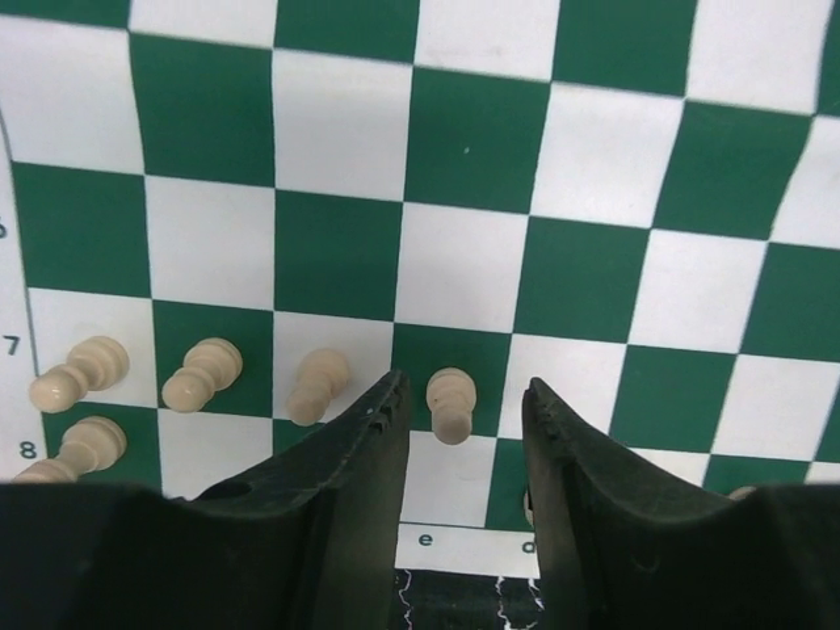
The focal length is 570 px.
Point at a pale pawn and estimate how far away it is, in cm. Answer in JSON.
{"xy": [95, 368], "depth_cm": 16.7}
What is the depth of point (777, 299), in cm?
17.7
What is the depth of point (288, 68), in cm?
15.2
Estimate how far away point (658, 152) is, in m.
0.162
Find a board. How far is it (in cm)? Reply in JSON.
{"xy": [673, 206], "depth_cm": 16.7}
